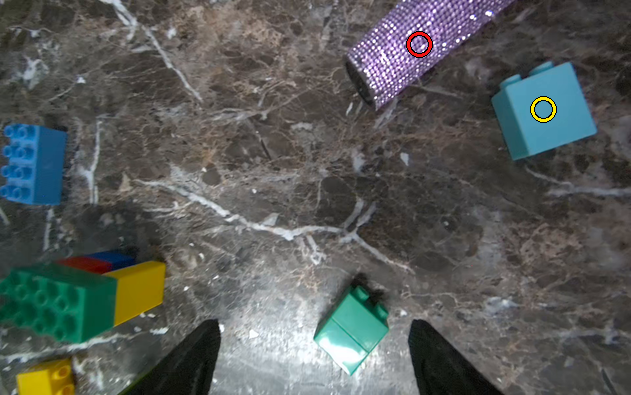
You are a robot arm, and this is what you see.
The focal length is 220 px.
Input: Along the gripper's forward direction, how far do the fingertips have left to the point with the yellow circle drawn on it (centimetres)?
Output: 6.9
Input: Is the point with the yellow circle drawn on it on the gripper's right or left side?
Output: right
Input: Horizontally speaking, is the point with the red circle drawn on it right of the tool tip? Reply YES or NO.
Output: YES.
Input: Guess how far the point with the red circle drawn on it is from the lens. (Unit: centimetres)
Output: 11.6
